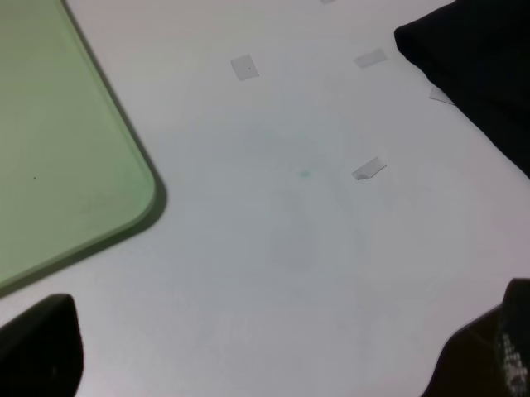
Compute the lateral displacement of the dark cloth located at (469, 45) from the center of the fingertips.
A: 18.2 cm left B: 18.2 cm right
B: 18.2 cm right
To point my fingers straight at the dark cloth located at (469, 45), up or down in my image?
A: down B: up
B: up
